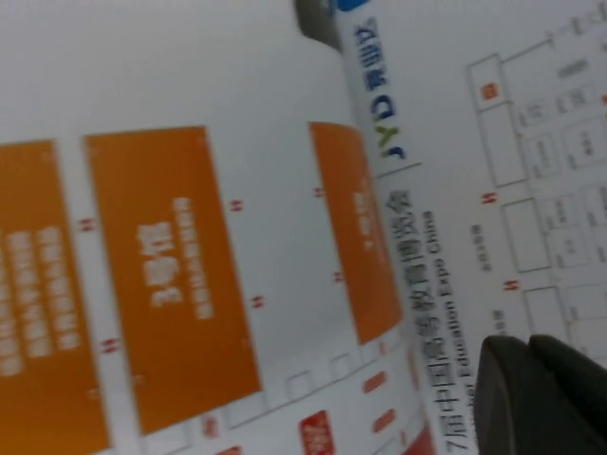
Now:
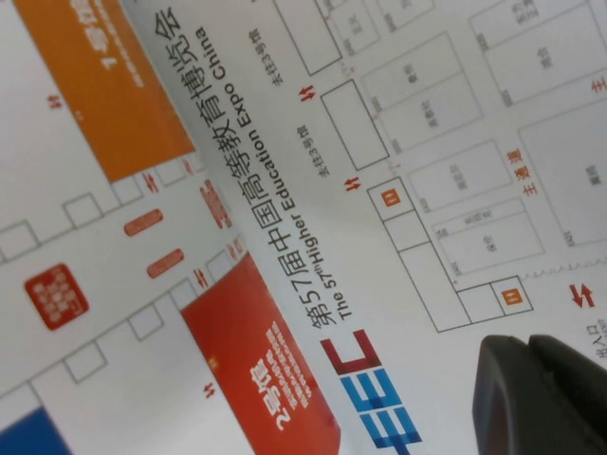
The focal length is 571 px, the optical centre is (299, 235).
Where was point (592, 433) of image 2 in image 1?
on the gripper
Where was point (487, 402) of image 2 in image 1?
on the gripper
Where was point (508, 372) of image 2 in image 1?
on the gripper
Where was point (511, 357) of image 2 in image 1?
on the gripper
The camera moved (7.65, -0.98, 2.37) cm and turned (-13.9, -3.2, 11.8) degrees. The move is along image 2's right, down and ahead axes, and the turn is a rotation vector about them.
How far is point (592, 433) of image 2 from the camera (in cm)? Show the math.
Same point in image 1: it moves with the camera, so can't triangulate
Depth: about 7.7 cm
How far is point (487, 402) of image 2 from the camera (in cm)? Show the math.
Same point in image 1: it moves with the camera, so can't triangulate
Depth: about 10.5 cm
